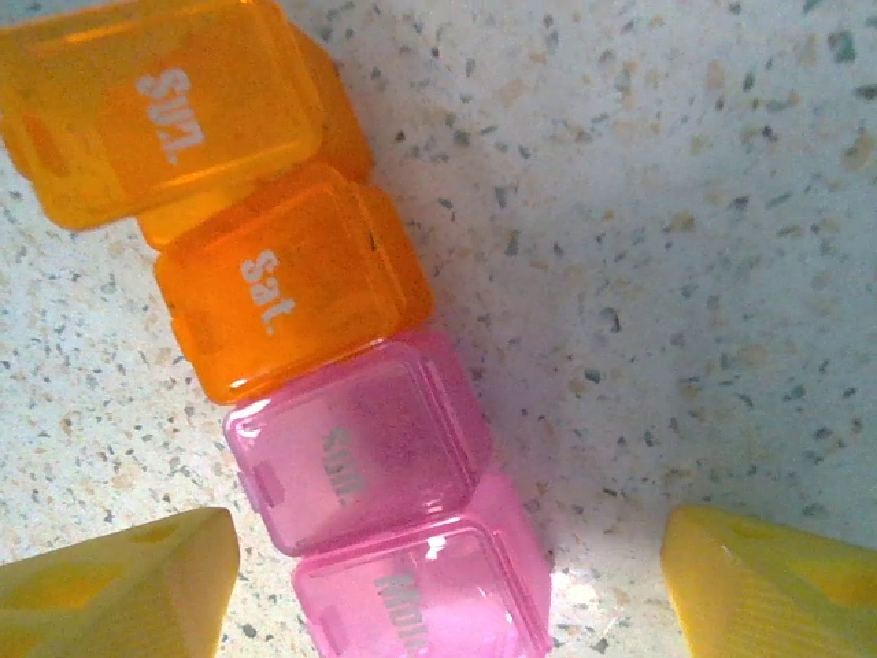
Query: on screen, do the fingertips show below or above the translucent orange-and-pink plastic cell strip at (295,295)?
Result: below
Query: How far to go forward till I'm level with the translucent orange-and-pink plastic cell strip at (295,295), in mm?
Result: 11 millimetres
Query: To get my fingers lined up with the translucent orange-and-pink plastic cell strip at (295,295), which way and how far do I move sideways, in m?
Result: left by 0.024 metres
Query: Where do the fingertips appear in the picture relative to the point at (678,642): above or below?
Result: above
